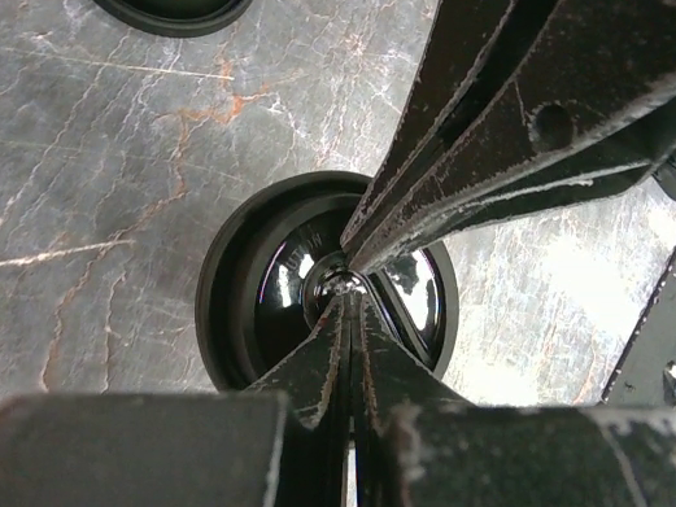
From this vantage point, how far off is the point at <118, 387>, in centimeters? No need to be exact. 22 centimeters.
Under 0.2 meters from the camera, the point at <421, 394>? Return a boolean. True
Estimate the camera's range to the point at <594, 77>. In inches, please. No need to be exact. 3 inches.
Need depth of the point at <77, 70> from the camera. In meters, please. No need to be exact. 0.22 meters.
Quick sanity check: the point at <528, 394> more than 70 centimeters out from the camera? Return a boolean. False
